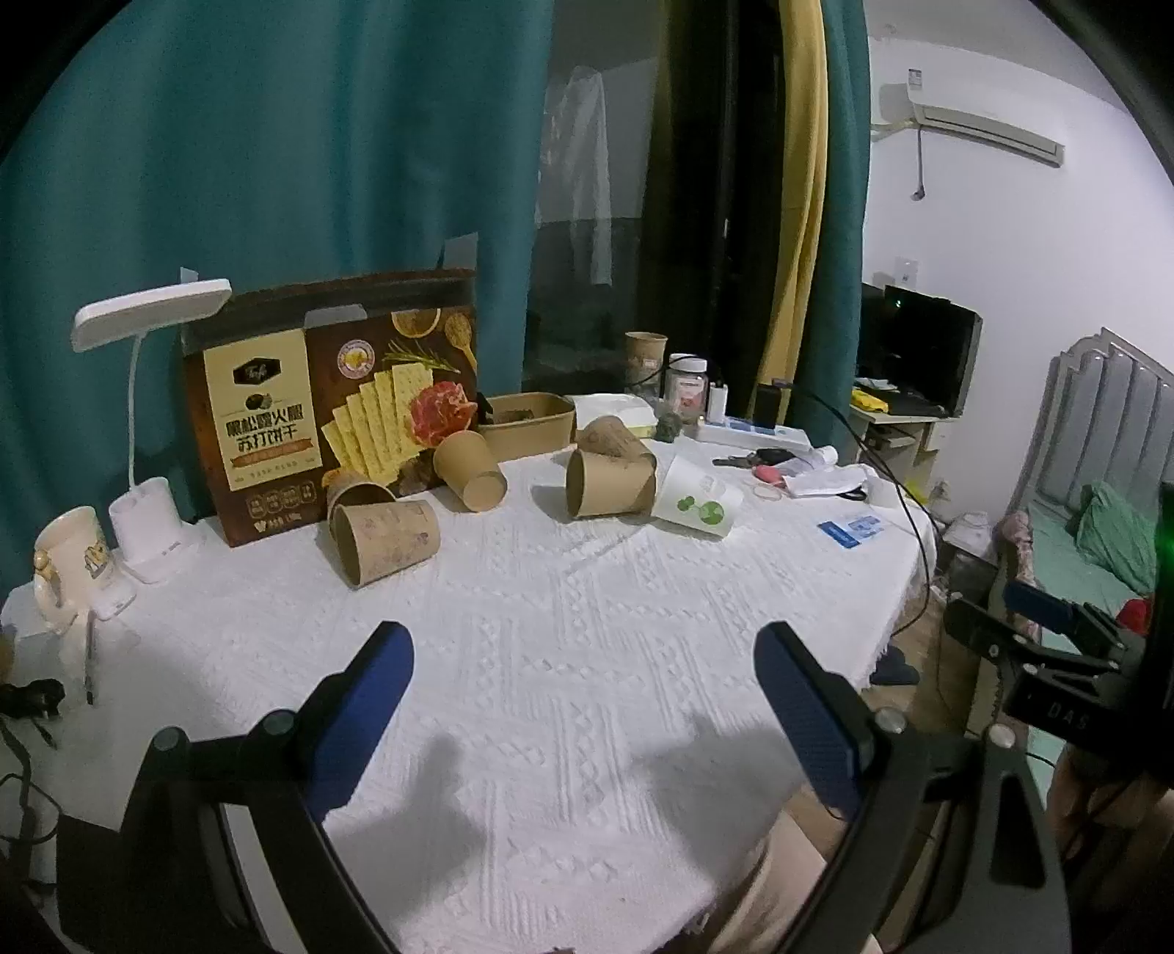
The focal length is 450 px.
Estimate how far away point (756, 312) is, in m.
1.083
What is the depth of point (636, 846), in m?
0.193
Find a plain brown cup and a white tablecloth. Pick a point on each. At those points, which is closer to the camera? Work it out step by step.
Plain brown cup: at (470, 470), depth ~ 47.7 cm
White tablecloth: at (588, 661), depth ~ 31.9 cm
Compare the depths: 31.9 < 47.7
Closer to the camera: white tablecloth
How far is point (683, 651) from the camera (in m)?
0.330
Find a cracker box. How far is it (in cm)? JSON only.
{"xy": [331, 401], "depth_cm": 41.0}
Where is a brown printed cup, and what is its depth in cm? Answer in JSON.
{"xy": [387, 541], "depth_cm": 35.5}
